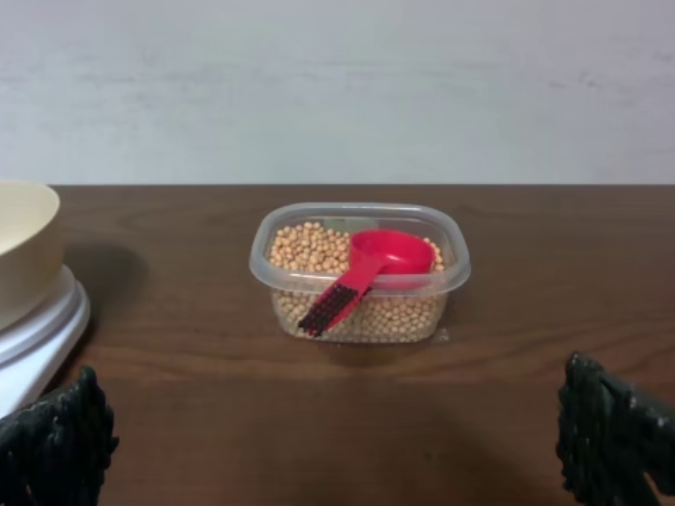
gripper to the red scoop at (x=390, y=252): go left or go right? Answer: I'm going with right.
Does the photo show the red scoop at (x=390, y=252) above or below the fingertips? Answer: The red scoop at (x=390, y=252) appears above the fingertips in the photo.
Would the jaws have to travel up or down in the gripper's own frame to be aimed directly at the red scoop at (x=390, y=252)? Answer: Go down.
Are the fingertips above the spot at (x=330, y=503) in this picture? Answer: Yes.
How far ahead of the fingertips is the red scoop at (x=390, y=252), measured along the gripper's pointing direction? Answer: Looks like 242 millimetres.
